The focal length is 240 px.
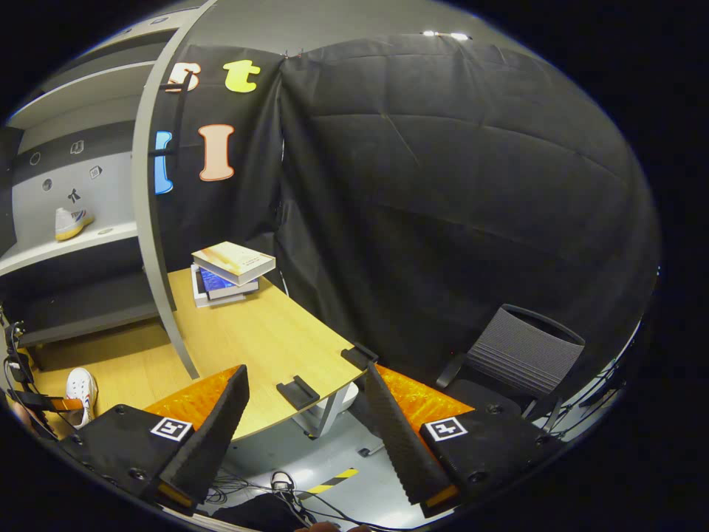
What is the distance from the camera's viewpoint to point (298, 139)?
867 millimetres

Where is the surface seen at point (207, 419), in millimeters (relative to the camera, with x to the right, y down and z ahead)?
(-56, 73, 63)

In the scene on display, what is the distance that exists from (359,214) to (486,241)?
0.439m

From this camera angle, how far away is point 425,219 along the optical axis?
2.268 feet

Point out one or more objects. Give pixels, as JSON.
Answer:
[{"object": "cabinet", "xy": [56, 251]}]

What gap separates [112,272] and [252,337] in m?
0.487

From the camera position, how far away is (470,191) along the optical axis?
590 millimetres

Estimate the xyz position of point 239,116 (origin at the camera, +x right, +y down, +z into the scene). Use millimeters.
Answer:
(-479, -799, 779)

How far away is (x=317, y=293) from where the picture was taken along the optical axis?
3.593ft

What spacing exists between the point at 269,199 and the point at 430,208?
2.460 feet

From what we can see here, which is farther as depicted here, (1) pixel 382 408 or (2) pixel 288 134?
(2) pixel 288 134

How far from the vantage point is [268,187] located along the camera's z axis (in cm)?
100.9

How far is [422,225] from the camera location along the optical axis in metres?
0.702

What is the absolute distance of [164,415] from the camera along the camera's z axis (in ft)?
0.181

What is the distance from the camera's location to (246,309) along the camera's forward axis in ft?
2.108

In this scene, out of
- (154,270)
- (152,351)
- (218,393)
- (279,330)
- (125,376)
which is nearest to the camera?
(218,393)

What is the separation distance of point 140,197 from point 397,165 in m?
0.689

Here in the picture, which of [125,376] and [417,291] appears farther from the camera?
[417,291]
